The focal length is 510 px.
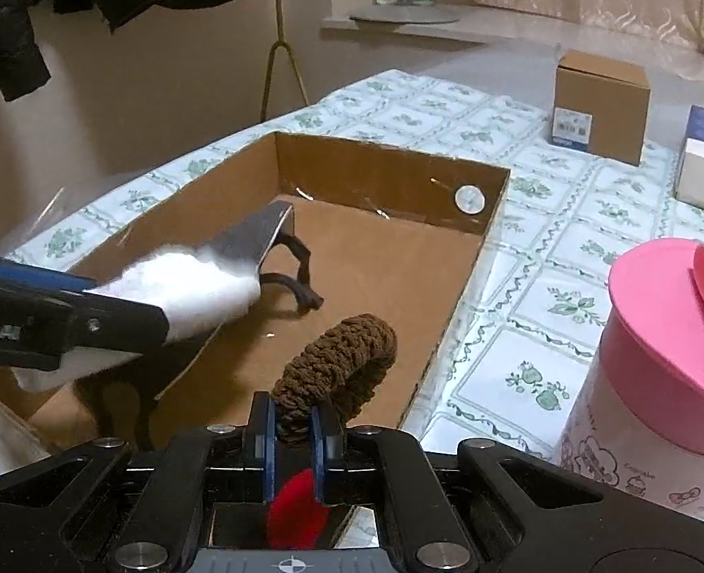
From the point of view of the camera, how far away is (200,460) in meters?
0.08

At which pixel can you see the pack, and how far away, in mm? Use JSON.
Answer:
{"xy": [183, 289], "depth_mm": 209}

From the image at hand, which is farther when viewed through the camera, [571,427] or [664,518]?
[571,427]

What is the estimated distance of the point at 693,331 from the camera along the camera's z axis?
5.45 inches

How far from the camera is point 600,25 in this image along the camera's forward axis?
1.75 metres

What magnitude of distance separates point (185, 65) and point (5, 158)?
2.035ft

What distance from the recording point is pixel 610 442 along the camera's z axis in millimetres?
161

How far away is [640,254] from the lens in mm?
174

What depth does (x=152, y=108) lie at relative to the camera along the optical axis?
1.42 metres

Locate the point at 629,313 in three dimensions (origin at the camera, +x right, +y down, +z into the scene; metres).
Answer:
(0.089, 0.009, 0.148)

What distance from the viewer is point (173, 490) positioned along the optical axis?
0.229ft

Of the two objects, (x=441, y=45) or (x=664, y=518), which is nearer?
(x=664, y=518)

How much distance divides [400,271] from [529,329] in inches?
4.14

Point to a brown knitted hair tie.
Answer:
(338, 365)

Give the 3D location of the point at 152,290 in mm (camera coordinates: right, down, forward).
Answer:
(-81, 2, 199)

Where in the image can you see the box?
(472, 282)

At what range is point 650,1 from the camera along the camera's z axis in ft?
5.17

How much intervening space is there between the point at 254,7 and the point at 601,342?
1649 millimetres

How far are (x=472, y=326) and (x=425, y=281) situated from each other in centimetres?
5.5

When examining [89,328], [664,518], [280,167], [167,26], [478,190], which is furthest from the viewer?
[167,26]
